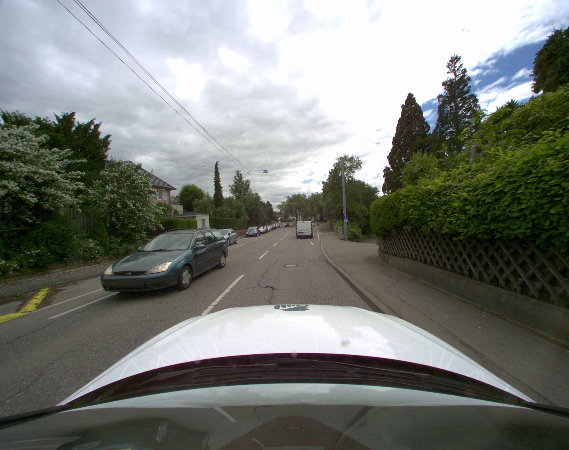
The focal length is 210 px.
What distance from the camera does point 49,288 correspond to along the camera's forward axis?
5.60 m

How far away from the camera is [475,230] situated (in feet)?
10.5

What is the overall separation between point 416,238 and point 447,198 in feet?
5.27

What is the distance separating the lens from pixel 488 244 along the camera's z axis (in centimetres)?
323

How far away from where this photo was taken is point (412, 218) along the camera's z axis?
484 centimetres

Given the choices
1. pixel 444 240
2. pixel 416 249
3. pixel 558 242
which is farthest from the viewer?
pixel 416 249

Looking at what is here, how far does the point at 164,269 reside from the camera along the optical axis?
5.00m

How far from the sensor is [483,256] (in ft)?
10.9

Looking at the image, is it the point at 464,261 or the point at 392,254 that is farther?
the point at 392,254

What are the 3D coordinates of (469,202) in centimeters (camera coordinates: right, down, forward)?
(277, -32, 326)

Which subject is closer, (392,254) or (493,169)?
(493,169)

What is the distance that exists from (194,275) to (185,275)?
359 mm

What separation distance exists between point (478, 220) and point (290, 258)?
6.83m

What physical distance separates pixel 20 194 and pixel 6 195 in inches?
15.8

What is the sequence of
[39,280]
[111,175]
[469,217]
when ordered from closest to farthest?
[469,217] < [39,280] < [111,175]

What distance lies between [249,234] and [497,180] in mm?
30220

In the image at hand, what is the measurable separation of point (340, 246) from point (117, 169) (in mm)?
13686

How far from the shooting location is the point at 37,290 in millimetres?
5338

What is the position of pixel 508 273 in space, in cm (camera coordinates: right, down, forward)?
(306, 67, 296)

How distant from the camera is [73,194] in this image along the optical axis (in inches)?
362

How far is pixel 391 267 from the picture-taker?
20.6ft

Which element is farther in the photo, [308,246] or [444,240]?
[308,246]

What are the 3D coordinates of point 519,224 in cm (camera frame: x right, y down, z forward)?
(282, 1, 260)
